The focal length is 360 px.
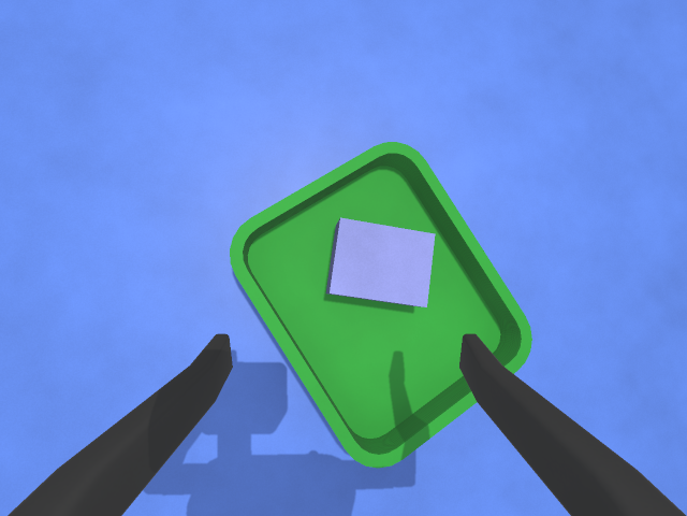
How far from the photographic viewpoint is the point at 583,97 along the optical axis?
0.256 m

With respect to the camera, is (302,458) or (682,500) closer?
(302,458)

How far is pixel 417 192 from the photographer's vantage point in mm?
226

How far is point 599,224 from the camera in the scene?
0.247m

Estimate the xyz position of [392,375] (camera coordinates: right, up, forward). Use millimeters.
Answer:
(29, -70, 214)

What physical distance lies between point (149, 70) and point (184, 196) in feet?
0.261

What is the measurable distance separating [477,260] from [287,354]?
11.8 cm

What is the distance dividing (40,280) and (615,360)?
1.154 ft

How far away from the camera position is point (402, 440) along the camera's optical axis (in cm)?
19.4

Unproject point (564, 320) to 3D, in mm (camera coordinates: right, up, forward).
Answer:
(144, -41, 236)

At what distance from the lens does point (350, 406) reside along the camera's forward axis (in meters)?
0.209

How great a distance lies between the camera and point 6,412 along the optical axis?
0.617ft

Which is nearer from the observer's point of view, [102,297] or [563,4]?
[102,297]

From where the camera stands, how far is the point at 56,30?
0.211 metres

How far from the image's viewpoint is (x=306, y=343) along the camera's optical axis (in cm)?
20.9

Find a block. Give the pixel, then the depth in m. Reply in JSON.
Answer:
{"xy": [380, 262], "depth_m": 0.198}

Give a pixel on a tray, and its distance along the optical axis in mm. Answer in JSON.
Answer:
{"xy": [371, 341], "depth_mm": 215}

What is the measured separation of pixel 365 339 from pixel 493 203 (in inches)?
4.81
